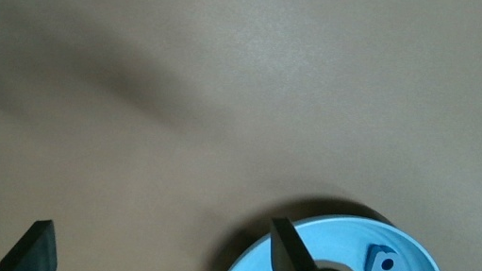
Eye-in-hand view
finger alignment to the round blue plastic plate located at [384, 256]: Right by 17.3 centimeters; down by 9.2 centimeters.
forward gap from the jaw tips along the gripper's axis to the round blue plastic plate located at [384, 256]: 12.2 centimeters.
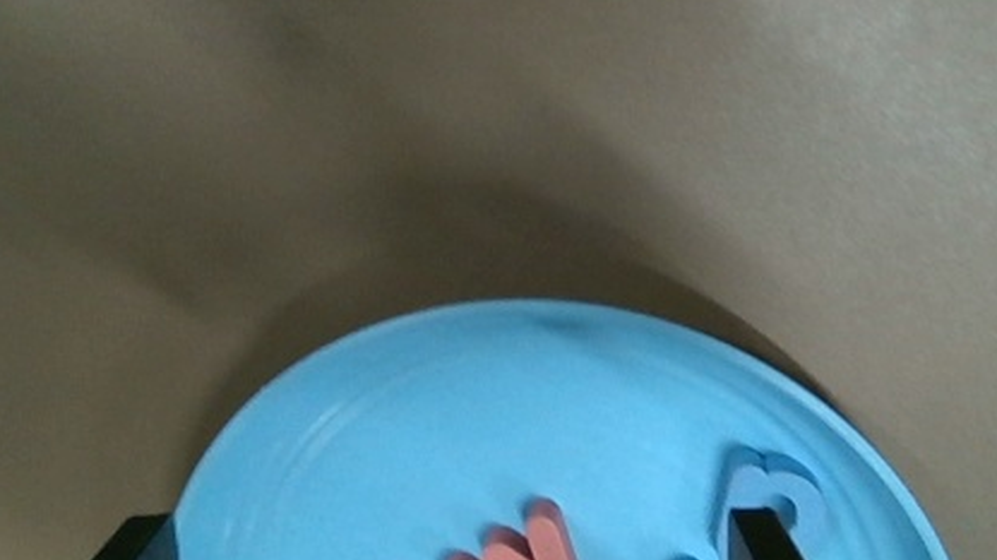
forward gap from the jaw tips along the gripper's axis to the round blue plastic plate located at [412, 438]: 6.9 centimeters.
